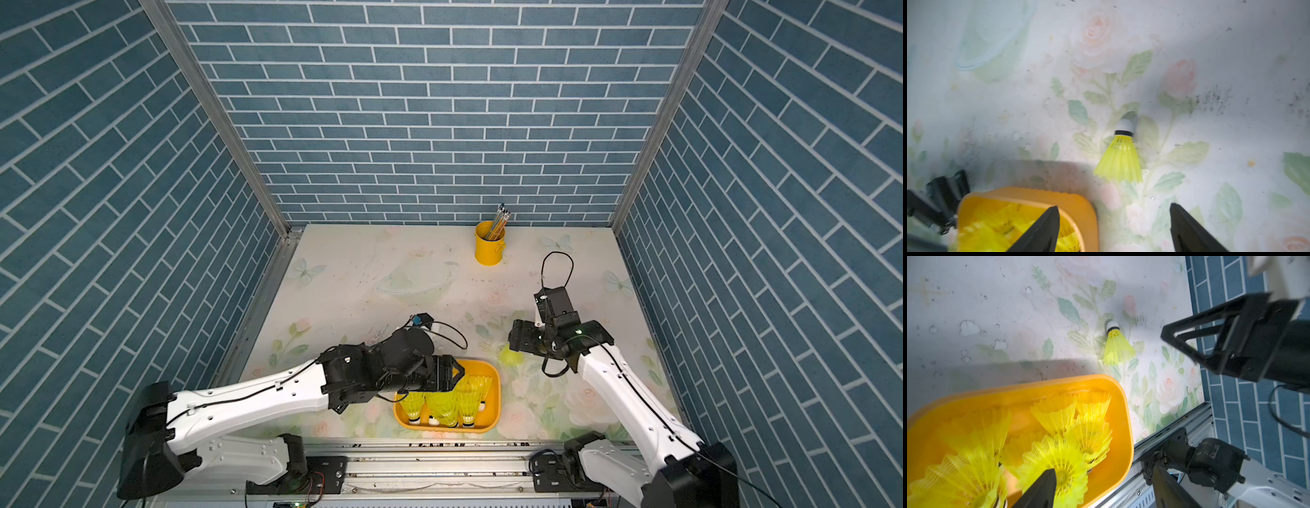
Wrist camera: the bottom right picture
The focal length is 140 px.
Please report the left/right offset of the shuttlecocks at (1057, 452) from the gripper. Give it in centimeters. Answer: Around 5.6 centimeters left.
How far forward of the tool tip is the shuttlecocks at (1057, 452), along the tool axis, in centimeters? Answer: The shuttlecocks at (1057, 452) is 5.9 centimeters ahead.
